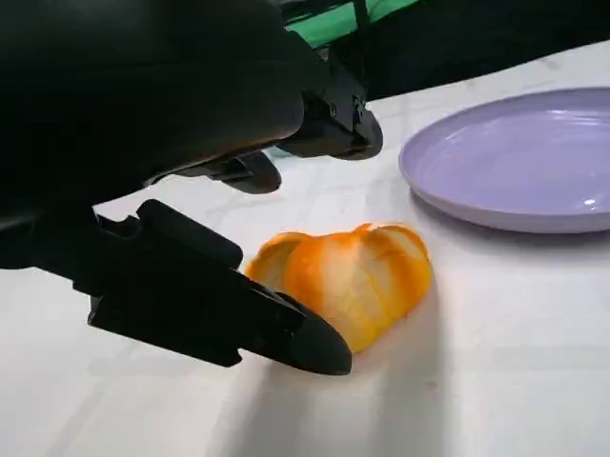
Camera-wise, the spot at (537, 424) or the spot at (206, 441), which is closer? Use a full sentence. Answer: Of the spot at (537, 424) and the spot at (206, 441), nearest the camera position is the spot at (537, 424).
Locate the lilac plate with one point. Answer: (515, 162)
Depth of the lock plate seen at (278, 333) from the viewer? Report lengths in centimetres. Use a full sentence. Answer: I can't find the lock plate in this picture.
